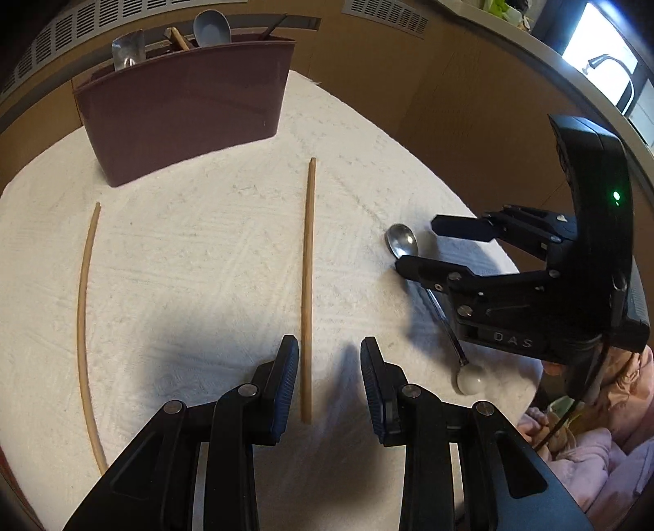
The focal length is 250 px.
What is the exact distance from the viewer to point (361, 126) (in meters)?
0.28

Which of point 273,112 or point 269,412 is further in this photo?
point 273,112

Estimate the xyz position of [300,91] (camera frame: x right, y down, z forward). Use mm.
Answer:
(-42, -277, 303)

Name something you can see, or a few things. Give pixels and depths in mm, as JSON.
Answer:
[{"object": "maroon utensil holder", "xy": [184, 110], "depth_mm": 145}, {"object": "metal spoon", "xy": [401, 241], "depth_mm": 185}]

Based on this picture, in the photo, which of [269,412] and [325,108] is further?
[325,108]

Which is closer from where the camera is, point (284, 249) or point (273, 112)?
point (284, 249)

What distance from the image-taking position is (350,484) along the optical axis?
0.340 ft

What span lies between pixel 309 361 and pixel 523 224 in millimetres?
175

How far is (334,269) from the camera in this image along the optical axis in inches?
6.60

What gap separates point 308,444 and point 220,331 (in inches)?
3.11

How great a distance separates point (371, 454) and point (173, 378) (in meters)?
0.12

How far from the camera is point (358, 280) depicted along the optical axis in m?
0.17

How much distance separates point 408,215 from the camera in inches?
8.39

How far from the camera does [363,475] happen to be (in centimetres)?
10.8

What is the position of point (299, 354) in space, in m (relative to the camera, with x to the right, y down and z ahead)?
(-0.016, 0.043, 0.134)

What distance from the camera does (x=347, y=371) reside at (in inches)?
5.40

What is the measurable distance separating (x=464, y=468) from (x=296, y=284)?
0.436ft

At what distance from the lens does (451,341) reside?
0.529 feet
